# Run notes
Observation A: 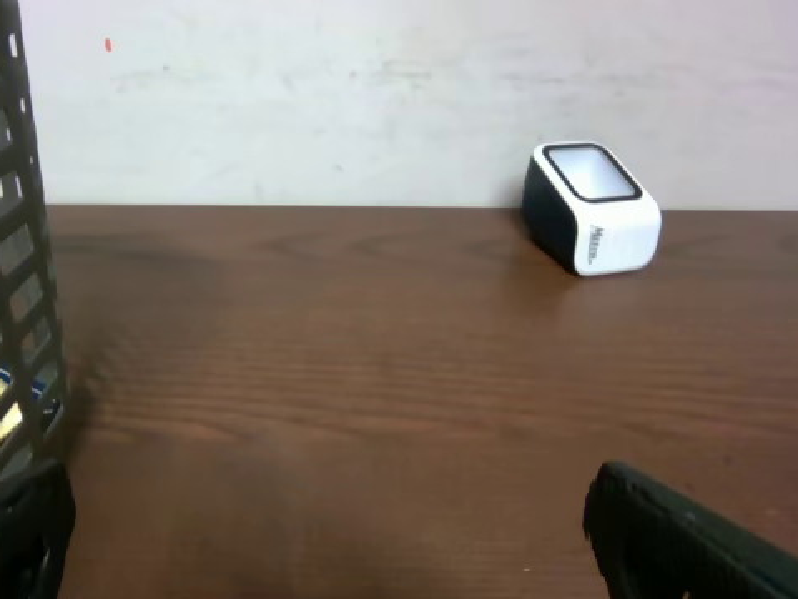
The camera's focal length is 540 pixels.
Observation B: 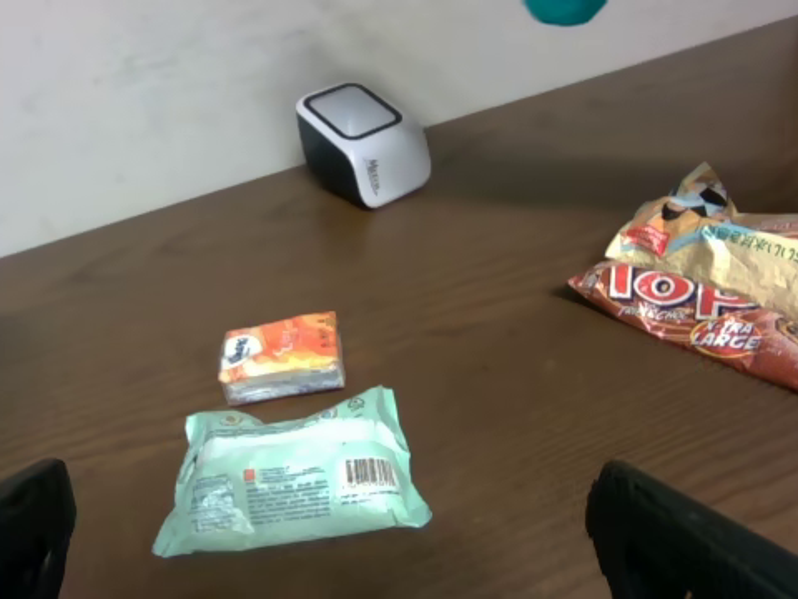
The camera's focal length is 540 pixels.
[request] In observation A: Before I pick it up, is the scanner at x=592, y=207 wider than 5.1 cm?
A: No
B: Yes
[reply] B
